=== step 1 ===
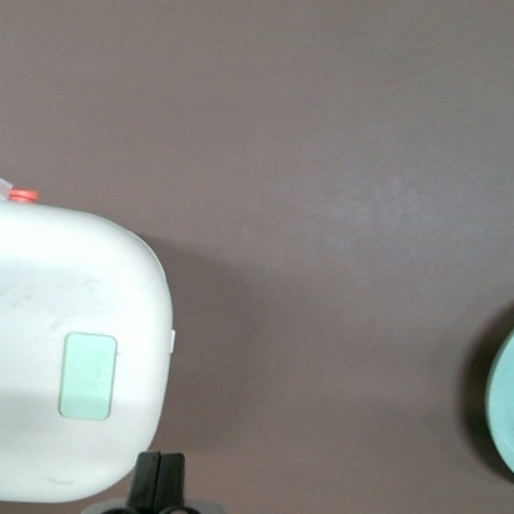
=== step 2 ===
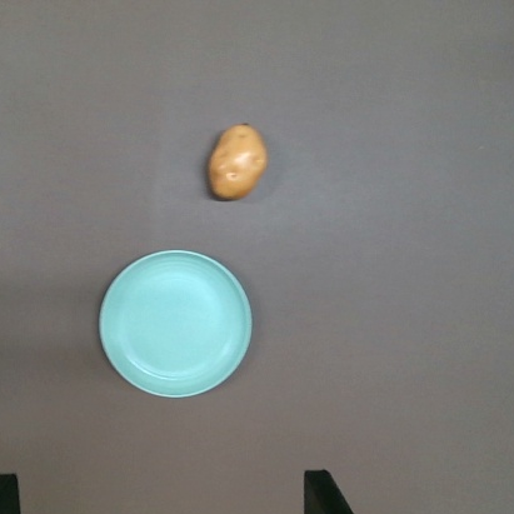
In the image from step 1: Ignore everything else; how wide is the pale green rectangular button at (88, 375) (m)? 0.025
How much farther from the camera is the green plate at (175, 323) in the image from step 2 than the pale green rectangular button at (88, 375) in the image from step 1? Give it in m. 0.412
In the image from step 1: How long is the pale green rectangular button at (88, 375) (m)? 0.046
